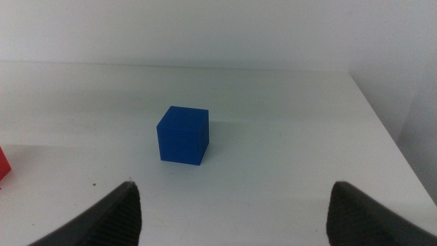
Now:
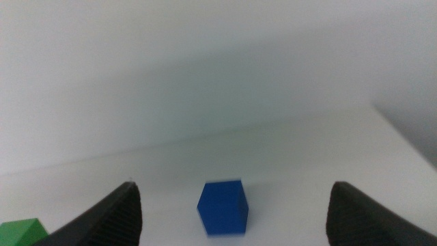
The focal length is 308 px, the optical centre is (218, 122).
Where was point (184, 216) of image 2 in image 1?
[139, 137]
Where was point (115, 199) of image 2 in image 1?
on the gripper
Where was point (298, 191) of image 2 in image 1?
[262, 136]
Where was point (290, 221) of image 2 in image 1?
[248, 160]
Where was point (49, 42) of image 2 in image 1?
out of view
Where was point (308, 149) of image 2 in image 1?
[280, 103]
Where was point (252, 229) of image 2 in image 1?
[209, 161]
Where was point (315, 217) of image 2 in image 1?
[273, 161]
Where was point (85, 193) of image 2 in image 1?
[34, 96]
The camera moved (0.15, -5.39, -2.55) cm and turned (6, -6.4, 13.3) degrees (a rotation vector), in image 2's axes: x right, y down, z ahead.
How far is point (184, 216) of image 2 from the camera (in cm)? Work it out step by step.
In image 1: (139, 137)
Lens distortion: small
Without the rotation = (139, 137) rotated by (-6, 6.4, -13.3) degrees = (183, 182)
Shift in y = 182 - 216 = -34 px
Pixels from centre = 182 - 122 = 60 px
Depth = (focal length * move down - pixels from centre * move ahead) / shift = (308 * (-5.39) - 60 * (-2.55)) / (-34) = (-1660.12 - (-153)) / (-34) = -1507.12 / (-34) = 44.3 cm
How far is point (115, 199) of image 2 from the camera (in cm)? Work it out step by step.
In image 1: it moves with the camera, so can't triangulate
Depth: about 9.9 cm
